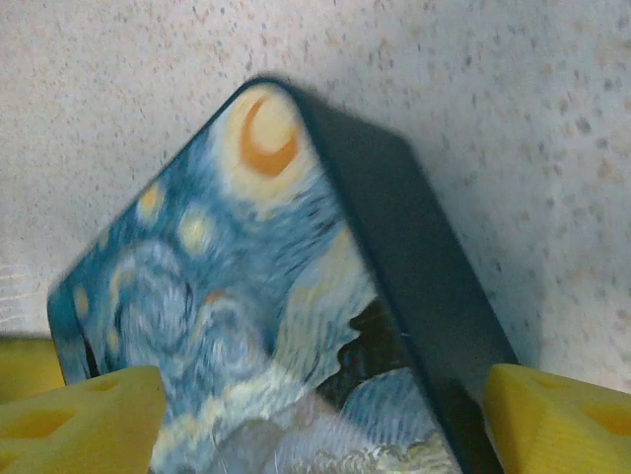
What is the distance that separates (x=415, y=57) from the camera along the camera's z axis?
14.9 cm

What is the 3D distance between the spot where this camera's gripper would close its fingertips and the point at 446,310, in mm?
38

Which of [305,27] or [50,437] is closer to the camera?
[50,437]

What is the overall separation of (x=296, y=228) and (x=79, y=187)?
301 millimetres

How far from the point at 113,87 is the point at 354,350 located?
0.284 meters

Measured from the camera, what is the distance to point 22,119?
0.385 m

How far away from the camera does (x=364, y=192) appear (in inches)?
3.77

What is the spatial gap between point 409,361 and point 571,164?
0.296 feet

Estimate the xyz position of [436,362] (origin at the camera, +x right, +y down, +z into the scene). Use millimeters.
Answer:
(26, 27, 84)

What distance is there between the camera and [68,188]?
1.093 ft

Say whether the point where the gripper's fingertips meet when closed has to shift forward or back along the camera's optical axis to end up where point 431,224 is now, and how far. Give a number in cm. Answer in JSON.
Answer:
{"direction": "forward", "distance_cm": 3.5}

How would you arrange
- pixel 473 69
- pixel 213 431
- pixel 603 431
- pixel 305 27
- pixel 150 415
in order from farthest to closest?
pixel 305 27
pixel 473 69
pixel 213 431
pixel 150 415
pixel 603 431

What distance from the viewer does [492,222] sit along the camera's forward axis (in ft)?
0.449

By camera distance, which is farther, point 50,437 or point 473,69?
point 473,69

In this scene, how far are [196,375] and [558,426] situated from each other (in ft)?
0.317

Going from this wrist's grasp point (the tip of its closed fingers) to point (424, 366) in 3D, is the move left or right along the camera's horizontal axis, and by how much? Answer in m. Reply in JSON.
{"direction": "right", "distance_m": 0.021}

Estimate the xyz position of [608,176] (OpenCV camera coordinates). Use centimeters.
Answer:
(8.9, -2.0, 11.7)

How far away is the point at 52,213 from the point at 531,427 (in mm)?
407

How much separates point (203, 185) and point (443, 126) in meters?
0.091

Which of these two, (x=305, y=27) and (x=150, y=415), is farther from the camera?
(x=305, y=27)

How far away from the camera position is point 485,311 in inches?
5.17

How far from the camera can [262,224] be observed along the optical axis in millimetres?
100

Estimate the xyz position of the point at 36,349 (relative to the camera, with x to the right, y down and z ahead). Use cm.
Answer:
(-14.4, 5.5, 19.6)

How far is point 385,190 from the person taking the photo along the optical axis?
0.109 metres

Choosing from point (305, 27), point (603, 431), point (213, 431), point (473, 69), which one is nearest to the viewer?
point (603, 431)

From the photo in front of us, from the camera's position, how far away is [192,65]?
22.7 centimetres

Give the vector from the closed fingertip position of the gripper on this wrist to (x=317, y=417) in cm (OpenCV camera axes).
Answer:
(-0.1, 0.8, 0.1)
